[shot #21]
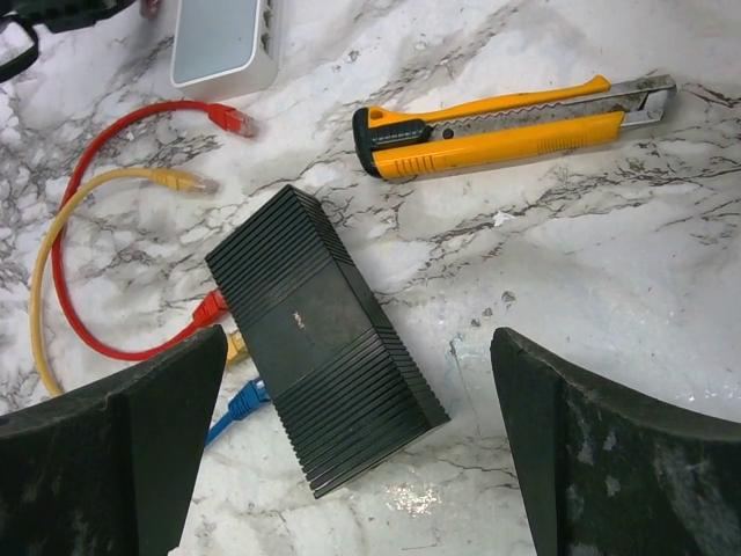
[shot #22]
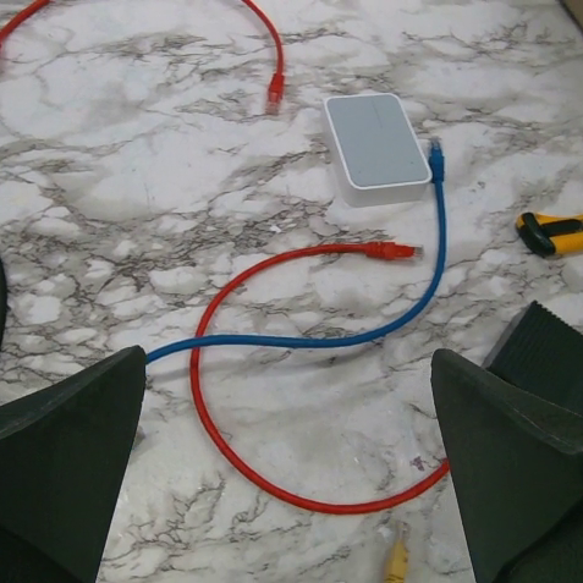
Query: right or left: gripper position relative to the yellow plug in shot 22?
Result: Left.
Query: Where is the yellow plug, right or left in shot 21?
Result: Left.
